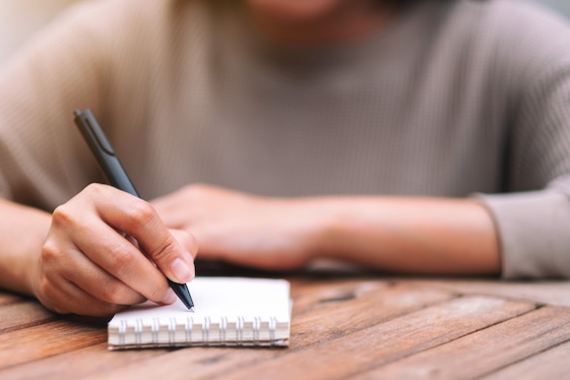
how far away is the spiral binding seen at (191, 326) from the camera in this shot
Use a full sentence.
Measured from the camera, the spiral binding seen at (191, 326) is 558 millimetres away.
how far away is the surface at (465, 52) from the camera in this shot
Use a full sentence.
Measured from the camera, the surface at (465, 52) is 936 millimetres away.
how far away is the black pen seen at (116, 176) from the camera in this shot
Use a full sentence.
Measured from the camera, the black pen seen at (116, 176) is 625 millimetres away.
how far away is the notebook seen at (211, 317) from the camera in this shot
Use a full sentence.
Measured from the camera, the notebook seen at (211, 317) is 564 millimetres away.
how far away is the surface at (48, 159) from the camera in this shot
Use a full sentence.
Measured from the camera, the surface at (48, 159) is 935 millimetres away.
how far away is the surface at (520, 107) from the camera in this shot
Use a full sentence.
Measured from the camera, the surface at (520, 107) is 891 millimetres away.
